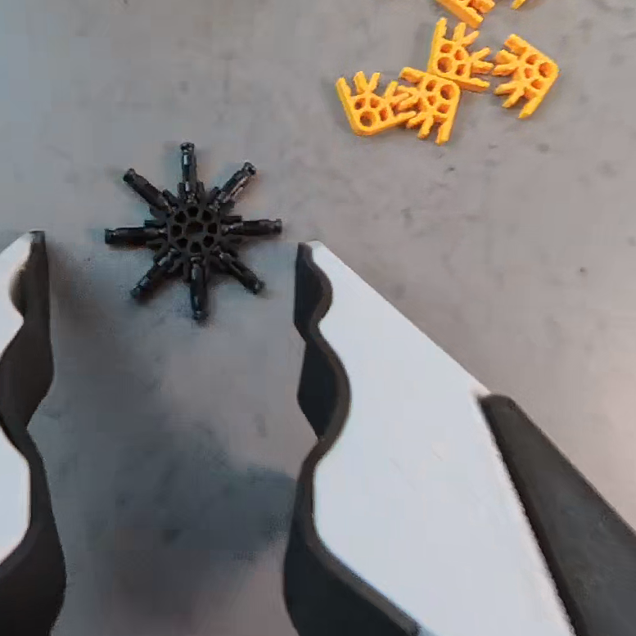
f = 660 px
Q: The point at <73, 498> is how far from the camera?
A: Roughly 142mm
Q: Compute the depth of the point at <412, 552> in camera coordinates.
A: Roughly 75mm
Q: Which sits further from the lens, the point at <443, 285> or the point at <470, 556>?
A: The point at <443, 285>
